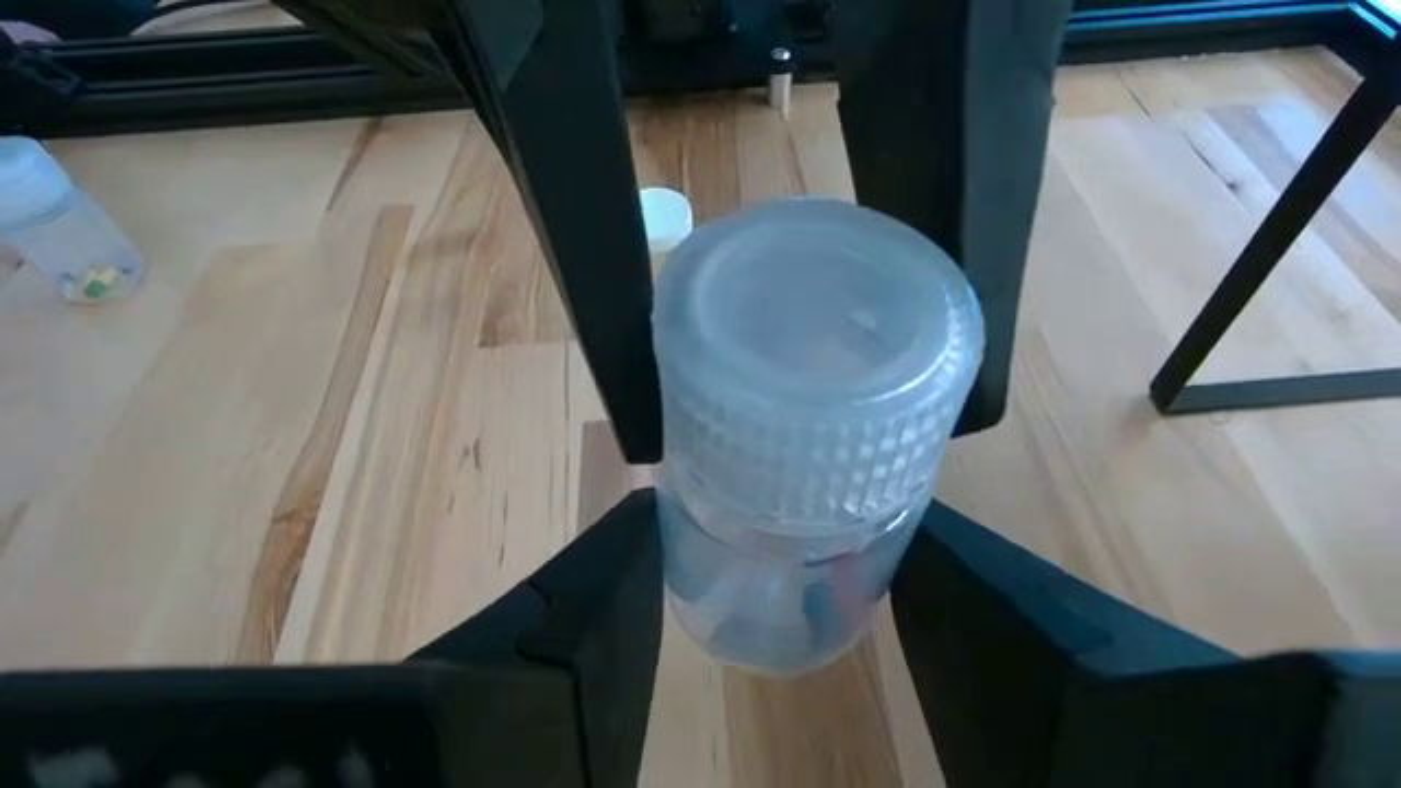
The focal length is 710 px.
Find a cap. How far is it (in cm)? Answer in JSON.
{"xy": [819, 351], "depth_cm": 6.6}
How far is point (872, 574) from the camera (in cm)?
8.6
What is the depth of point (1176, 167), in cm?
32.7
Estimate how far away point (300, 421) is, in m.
0.26
